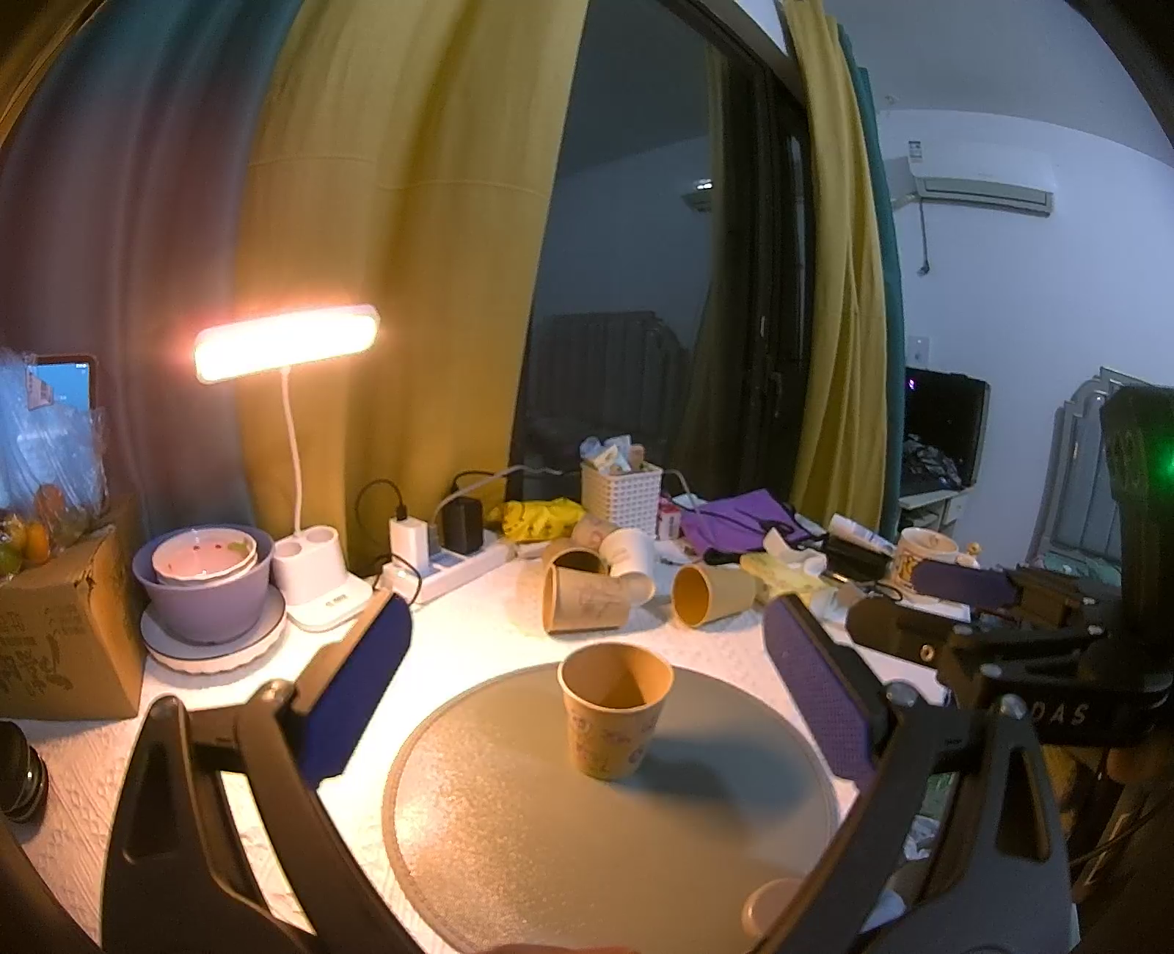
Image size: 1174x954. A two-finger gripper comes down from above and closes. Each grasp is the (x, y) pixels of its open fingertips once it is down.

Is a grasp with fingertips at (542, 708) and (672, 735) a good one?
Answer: Yes

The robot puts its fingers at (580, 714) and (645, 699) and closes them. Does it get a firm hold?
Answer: No

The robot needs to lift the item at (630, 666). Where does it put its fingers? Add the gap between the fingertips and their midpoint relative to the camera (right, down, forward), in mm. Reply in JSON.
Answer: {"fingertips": [[545, 698], [679, 712]], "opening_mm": 90, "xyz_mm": [18, 152, 270]}

